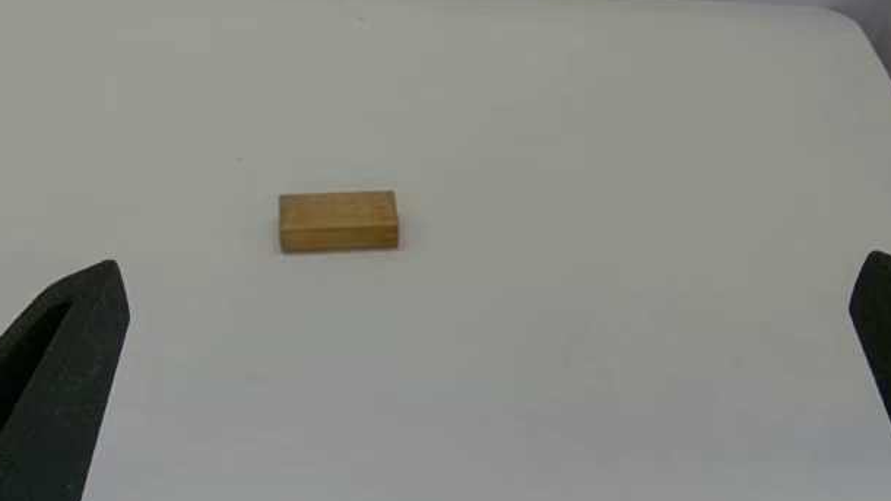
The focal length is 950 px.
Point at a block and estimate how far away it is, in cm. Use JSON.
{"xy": [329, 221], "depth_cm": 45.1}
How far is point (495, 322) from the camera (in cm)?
42.1
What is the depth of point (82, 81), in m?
0.568
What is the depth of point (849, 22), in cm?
63.2
